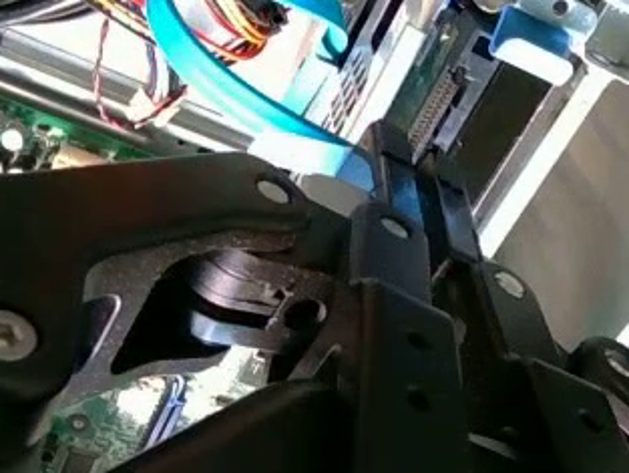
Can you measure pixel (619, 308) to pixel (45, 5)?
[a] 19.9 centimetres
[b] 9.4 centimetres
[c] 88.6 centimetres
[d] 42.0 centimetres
a
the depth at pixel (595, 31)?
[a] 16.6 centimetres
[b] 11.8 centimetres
a
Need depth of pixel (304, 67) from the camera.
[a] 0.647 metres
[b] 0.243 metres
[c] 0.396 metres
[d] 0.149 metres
b
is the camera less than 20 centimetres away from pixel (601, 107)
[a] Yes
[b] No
b
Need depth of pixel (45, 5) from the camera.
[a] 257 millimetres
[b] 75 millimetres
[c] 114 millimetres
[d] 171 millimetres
a
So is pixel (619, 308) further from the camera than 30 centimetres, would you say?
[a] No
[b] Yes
a
